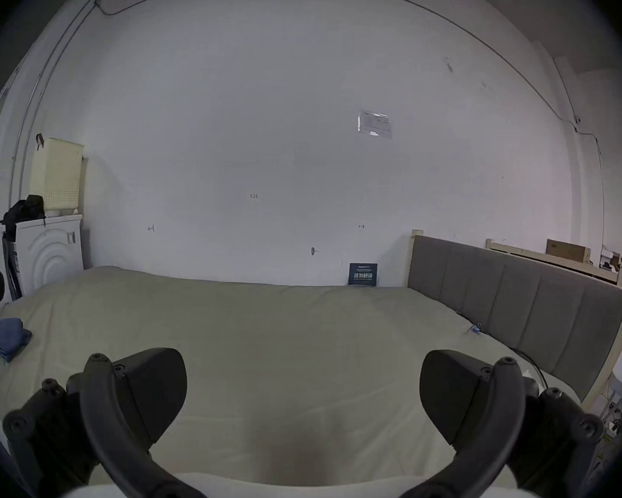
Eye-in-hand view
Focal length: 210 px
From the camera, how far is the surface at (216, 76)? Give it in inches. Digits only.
35.6

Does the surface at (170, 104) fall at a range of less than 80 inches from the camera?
Yes

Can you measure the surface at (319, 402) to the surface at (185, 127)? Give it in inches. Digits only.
54.4

